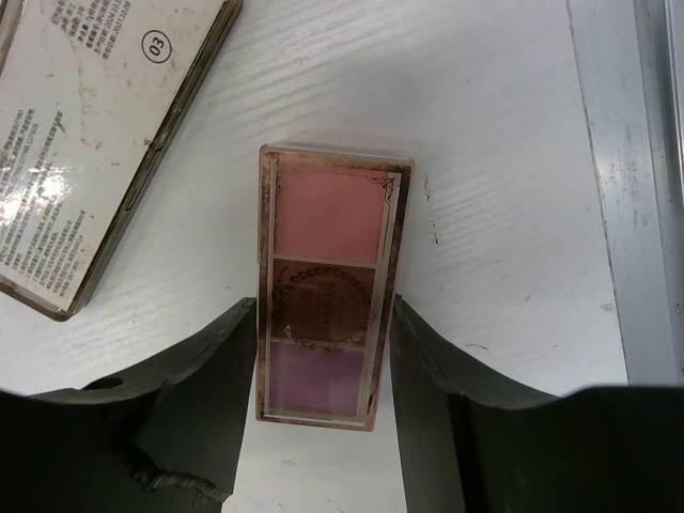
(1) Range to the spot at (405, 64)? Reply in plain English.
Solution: The estimated depth of the spot at (405, 64) from the camera is 126 mm.
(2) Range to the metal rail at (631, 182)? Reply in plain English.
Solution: The estimated depth of the metal rail at (631, 182) from the camera is 143 mm.
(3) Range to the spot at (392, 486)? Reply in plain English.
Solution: The estimated depth of the spot at (392, 486) from the camera is 192 mm.
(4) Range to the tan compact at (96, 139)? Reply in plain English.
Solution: The estimated depth of the tan compact at (96, 139) from the camera is 126 mm.
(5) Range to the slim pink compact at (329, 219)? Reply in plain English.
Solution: The estimated depth of the slim pink compact at (329, 219) from the camera is 134 mm.
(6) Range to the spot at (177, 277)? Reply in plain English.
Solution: The estimated depth of the spot at (177, 277) from the camera is 155 mm.
